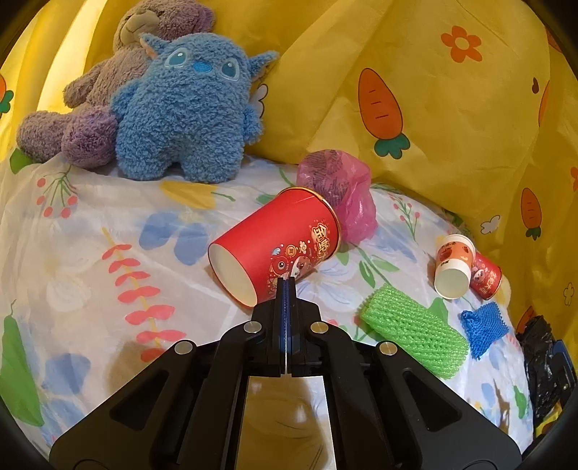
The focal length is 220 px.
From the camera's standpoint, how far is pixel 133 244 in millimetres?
156

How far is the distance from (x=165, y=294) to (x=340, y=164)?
189mm

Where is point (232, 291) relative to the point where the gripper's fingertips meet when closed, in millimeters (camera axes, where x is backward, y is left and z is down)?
(-14, 37, 8)

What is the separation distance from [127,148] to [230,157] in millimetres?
127

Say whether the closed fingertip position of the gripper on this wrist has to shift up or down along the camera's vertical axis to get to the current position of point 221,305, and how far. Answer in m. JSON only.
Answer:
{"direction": "down", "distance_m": 0.020}

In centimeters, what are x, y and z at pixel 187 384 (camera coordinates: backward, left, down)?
(-5.1, 3.1, 4.8)

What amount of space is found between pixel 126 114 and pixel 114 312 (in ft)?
0.693

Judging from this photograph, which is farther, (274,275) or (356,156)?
(356,156)

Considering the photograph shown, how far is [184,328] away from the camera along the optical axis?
125 millimetres

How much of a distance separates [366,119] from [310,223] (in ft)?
0.915

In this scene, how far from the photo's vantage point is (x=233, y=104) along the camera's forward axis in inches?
8.79

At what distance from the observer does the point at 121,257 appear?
14.2cm

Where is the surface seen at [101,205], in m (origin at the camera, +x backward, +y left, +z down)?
(-0.154, 0.176, -0.023)

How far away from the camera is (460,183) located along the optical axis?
0.304 meters

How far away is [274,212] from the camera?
0.153 meters

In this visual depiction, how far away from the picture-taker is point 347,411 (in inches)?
1.63

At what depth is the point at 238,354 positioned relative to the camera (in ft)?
0.207

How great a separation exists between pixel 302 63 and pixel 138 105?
19.9 cm

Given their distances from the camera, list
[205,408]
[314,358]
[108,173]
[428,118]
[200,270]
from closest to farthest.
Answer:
[205,408]
[314,358]
[200,270]
[108,173]
[428,118]

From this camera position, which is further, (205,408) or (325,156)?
(325,156)

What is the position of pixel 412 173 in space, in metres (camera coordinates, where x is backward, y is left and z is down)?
(-0.349, -0.234, -0.104)

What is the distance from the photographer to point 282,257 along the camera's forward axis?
0.136 meters

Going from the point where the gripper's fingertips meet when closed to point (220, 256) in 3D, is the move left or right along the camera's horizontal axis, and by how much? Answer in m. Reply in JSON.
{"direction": "left", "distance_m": 0.041}

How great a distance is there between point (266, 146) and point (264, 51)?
155 mm

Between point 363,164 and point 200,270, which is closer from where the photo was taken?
point 200,270

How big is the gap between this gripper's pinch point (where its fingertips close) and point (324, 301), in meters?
0.068

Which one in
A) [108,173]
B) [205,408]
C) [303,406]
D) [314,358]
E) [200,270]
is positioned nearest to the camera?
[205,408]
